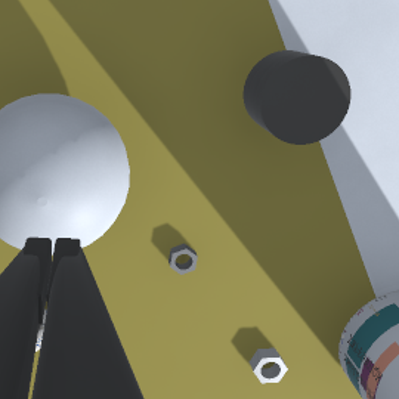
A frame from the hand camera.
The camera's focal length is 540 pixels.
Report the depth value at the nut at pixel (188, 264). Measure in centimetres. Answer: 28.3 centimetres
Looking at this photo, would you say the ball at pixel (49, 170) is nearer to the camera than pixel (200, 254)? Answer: Yes
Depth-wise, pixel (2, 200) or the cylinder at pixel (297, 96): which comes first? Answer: Pixel (2, 200)
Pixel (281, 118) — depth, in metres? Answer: 0.239 metres
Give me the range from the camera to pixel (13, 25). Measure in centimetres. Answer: 23.0 centimetres
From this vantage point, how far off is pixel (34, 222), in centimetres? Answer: 19.4 centimetres
